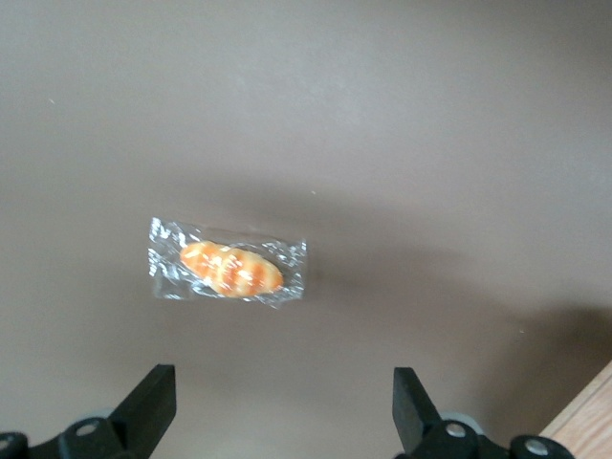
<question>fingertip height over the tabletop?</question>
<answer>325 millimetres</answer>
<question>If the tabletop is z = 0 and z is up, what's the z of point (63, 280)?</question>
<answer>0 millimetres</answer>
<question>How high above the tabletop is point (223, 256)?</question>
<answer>31 millimetres</answer>
